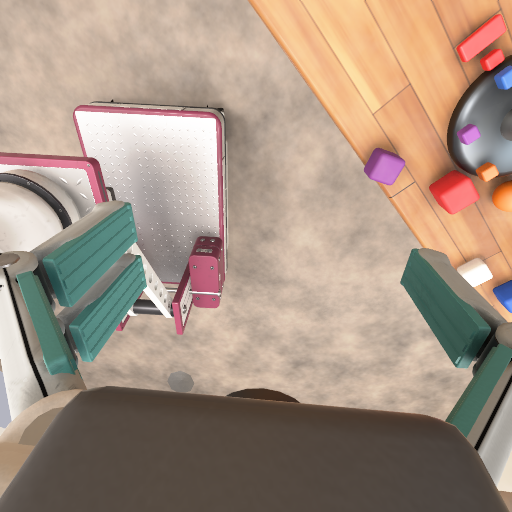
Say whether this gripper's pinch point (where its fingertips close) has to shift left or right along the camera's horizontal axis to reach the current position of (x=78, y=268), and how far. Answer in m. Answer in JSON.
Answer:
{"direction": "left", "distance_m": 0.063}

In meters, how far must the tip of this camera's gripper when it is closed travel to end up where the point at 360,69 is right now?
0.486

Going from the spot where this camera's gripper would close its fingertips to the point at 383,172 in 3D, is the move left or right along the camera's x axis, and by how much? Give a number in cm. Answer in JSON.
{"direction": "right", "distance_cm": 22.0}

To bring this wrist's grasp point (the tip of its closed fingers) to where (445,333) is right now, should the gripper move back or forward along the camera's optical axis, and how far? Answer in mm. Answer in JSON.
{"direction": "back", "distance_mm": 33}

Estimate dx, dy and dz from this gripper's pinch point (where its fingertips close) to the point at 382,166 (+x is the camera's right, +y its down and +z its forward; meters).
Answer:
(0.216, -0.157, 0.379)

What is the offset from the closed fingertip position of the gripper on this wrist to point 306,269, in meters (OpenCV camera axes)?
(0.284, 0.078, 1.540)

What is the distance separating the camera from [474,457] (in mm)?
19

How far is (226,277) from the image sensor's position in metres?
1.729

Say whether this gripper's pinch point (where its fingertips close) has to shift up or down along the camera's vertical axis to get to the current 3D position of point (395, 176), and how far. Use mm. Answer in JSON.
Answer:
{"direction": "up", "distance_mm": 142}

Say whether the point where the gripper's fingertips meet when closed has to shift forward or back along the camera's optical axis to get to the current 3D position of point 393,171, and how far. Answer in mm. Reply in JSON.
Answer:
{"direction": "forward", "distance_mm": 383}

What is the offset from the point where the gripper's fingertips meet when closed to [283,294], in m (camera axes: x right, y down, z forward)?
(0.162, 0.236, 1.654)

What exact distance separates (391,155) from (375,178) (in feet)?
0.146

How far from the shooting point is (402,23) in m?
0.440

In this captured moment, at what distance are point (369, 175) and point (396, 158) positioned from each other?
5.0cm

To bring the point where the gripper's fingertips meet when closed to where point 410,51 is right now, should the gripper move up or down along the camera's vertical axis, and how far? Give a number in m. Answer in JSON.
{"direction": "up", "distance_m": 0.322}

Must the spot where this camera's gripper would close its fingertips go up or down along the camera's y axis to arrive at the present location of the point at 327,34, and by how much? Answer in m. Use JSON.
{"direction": "up", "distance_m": 0.343}

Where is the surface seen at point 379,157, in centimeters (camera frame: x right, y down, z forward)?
(21.6, -17.2, 50.9)

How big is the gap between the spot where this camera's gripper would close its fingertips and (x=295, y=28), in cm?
47.5

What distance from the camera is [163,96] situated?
1.203 meters

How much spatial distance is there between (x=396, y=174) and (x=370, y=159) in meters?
0.055
